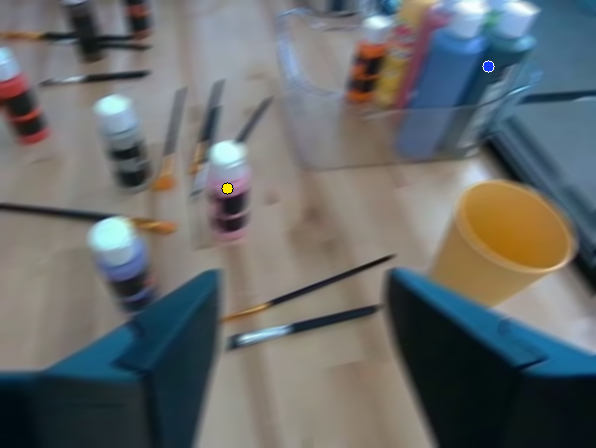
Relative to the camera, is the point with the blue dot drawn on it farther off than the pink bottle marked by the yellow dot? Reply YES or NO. YES
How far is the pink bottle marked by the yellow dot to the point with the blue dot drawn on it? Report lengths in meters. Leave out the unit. 0.275
